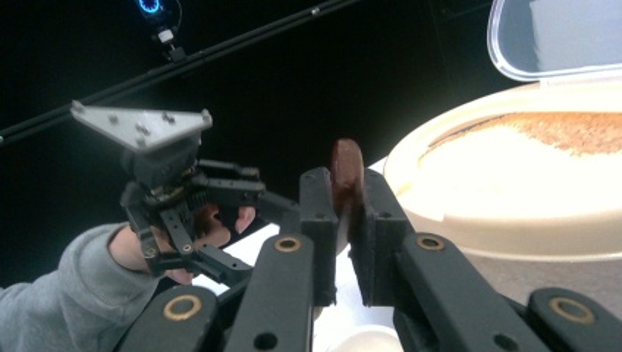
camera distance difference point <371, 327> vs the spoon handle at <348, 172> (mm): 129
camera range to point <49, 236> (mm): 1006
point <543, 276> camera range (mm): 156
point <173, 228> z distance from camera (mm): 226
